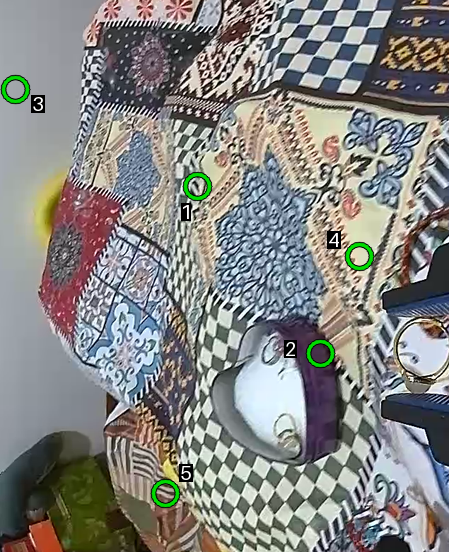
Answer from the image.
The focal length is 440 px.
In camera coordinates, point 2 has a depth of 11.1 inches.
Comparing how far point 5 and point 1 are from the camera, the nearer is point 1.
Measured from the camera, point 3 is 46.4 inches away.
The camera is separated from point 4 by 8.9 inches.
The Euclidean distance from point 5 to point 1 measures 33.2 inches.
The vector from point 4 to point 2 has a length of 3.3 inches.
